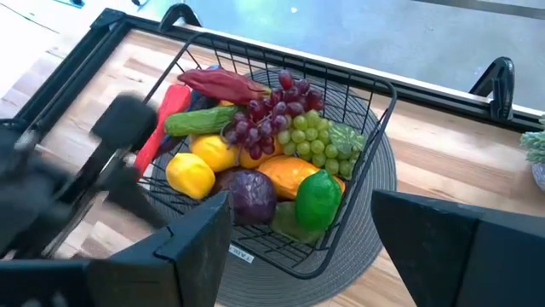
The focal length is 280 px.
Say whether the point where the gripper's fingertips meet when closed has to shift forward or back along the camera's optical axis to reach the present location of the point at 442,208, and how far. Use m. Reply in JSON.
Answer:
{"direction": "back", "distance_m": 0.035}

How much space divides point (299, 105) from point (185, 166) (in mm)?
158

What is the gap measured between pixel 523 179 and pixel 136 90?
0.643 m

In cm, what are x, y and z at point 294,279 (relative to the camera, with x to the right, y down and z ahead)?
(2.1, 16.1, 35.6)

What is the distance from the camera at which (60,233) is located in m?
0.185

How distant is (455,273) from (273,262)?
200 mm

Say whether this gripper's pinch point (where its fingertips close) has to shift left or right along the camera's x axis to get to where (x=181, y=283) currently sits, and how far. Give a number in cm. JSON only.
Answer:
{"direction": "left", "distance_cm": 3.2}

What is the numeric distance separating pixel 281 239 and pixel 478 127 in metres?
0.321

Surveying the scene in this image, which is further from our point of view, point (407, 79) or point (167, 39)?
point (167, 39)

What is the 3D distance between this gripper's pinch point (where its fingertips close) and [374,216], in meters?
0.027

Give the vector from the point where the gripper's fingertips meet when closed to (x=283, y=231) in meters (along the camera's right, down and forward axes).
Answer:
(-0.003, 0.076, 0.228)

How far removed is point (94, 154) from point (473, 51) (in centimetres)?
179.4

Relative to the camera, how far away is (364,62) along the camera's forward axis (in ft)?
5.054

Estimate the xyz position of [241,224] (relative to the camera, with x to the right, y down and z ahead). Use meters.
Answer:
(-0.043, 0.082, 0.324)

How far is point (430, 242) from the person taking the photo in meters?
0.072

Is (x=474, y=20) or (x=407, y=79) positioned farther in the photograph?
(x=474, y=20)

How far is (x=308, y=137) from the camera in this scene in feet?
1.138

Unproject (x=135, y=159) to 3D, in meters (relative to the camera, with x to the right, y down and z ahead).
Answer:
(-0.182, 0.007, 0.352)

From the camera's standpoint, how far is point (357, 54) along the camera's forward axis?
5.170ft

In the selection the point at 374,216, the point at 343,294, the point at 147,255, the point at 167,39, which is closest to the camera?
the point at 147,255

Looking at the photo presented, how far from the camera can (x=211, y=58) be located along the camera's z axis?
1.778 ft

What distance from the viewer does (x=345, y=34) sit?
1650 mm

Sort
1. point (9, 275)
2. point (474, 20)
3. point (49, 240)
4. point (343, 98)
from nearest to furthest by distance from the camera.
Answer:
point (9, 275)
point (49, 240)
point (343, 98)
point (474, 20)

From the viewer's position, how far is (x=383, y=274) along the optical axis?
13.45 inches

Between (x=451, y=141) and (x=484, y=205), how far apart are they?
0.093 meters

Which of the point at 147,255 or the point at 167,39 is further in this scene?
the point at 167,39

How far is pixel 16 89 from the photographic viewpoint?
600mm
